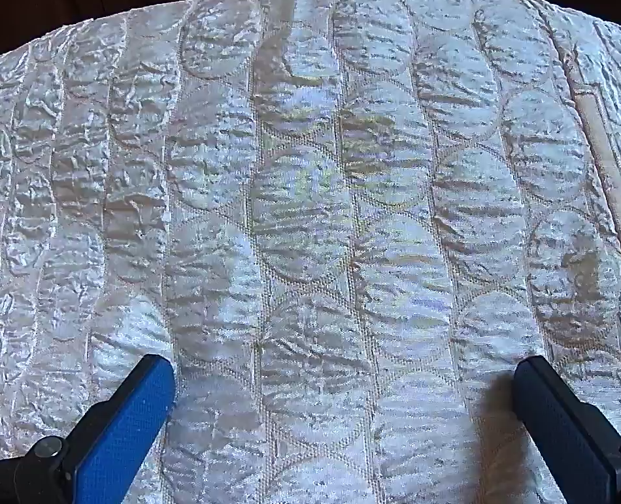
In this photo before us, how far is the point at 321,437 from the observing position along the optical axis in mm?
95

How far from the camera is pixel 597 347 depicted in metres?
0.095

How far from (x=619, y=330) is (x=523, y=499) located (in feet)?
0.192

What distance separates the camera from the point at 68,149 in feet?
0.442

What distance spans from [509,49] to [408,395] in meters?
0.129

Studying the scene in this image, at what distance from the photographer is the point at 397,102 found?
127 mm

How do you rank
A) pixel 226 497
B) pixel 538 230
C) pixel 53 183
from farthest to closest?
pixel 53 183, pixel 538 230, pixel 226 497

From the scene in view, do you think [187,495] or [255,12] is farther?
[255,12]

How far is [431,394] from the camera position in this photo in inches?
3.90

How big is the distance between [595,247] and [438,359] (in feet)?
0.211

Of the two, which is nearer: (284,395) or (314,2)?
(284,395)

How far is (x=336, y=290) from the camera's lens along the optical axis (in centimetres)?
11.5

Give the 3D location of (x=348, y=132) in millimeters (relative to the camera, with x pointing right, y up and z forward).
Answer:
(12, 39, 127)

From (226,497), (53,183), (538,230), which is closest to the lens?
(226,497)

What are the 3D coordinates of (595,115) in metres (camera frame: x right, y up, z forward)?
(0.106, 0.052, 0.117)

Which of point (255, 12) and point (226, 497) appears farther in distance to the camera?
point (255, 12)

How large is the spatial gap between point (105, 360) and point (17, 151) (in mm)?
102

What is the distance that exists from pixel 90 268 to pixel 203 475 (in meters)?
0.079

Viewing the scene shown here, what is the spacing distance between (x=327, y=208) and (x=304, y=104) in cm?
3.7

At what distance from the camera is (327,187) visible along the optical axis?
0.410 feet

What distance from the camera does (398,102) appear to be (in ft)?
0.416

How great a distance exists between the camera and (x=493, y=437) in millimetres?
91

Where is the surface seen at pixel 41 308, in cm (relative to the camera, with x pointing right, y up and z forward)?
(-9.6, -2.0, 12.0)
